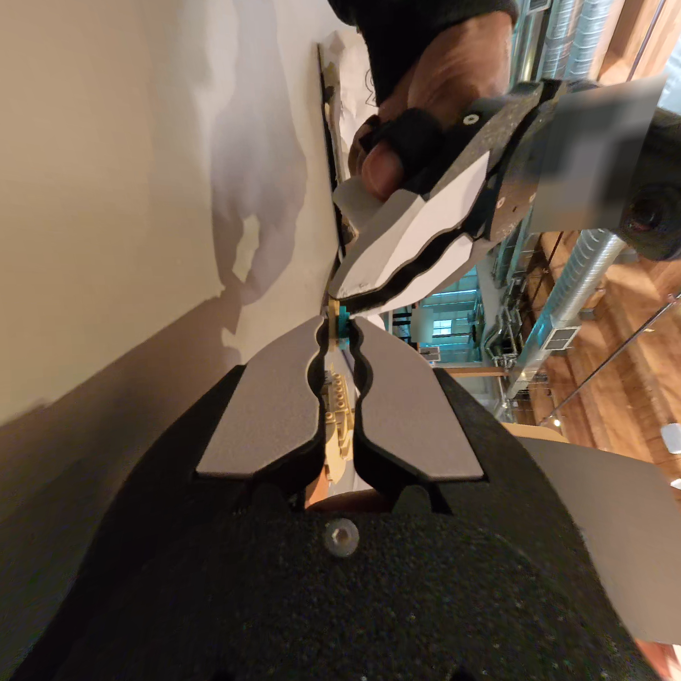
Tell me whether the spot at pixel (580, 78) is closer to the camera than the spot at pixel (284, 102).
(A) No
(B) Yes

A

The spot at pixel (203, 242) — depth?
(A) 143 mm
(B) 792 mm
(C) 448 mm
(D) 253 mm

A

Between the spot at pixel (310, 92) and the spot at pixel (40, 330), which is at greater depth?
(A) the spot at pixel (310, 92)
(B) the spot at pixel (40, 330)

A

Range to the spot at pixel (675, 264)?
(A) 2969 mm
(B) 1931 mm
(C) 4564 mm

A

